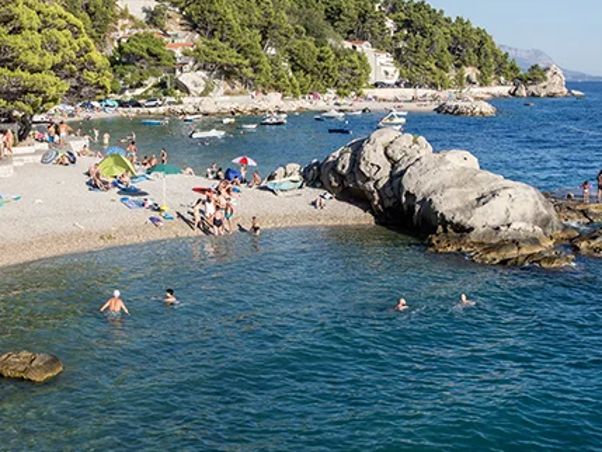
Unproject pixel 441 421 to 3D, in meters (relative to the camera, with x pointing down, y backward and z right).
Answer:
(4.62, -18.84, 3.28)

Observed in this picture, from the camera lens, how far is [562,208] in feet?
140

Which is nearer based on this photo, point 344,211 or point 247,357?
point 247,357

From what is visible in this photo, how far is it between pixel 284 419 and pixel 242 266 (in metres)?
13.2

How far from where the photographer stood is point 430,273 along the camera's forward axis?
31.0m

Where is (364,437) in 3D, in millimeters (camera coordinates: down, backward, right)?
(4769, -17846, 1396)

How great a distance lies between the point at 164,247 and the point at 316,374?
45.5 ft

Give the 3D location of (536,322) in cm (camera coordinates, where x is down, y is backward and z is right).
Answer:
(310, -2605, 763)

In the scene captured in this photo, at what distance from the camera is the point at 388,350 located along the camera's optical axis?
75.9ft

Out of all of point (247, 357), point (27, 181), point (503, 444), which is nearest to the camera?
point (503, 444)

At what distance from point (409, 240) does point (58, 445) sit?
22.7 m

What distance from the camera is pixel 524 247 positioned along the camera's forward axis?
1316 inches

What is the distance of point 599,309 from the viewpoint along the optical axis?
1087 inches

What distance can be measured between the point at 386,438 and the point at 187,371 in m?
5.82

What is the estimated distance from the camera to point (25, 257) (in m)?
29.8

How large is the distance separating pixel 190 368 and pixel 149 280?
8203mm

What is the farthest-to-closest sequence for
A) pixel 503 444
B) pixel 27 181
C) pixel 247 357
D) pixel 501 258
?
1. pixel 27 181
2. pixel 501 258
3. pixel 247 357
4. pixel 503 444

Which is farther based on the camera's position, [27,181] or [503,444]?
[27,181]

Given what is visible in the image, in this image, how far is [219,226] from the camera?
117 feet

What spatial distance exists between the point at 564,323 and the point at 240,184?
23498 millimetres

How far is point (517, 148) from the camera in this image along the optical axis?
259 ft

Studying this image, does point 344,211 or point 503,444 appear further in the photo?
point 344,211

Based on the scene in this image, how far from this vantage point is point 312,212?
4016cm
